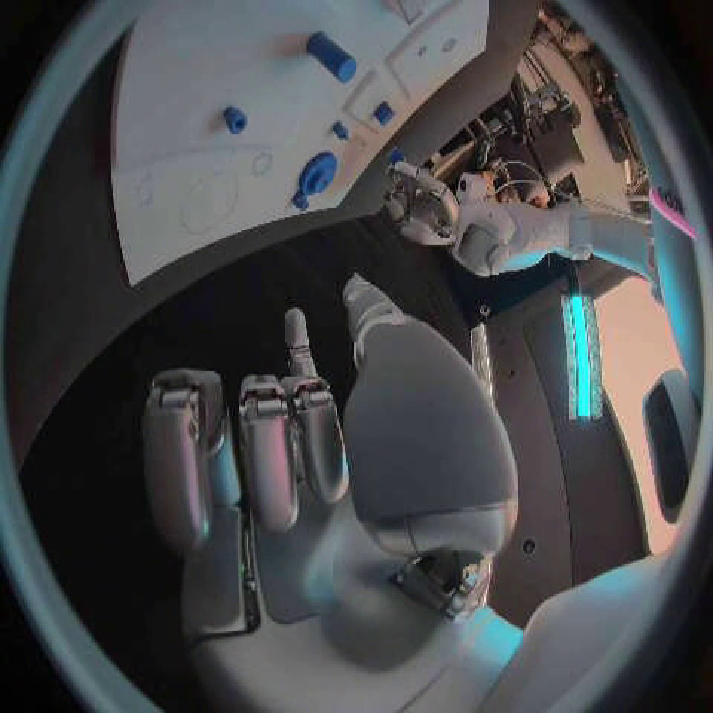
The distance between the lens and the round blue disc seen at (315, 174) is 0.223 m.
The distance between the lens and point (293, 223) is 0.339 m.
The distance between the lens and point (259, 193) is 0.191 m.
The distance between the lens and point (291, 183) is 0.221 m.
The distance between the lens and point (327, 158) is 0.211 m.
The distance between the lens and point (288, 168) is 0.192 m.
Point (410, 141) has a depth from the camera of 0.331 m.
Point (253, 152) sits 0.135 m from the camera.
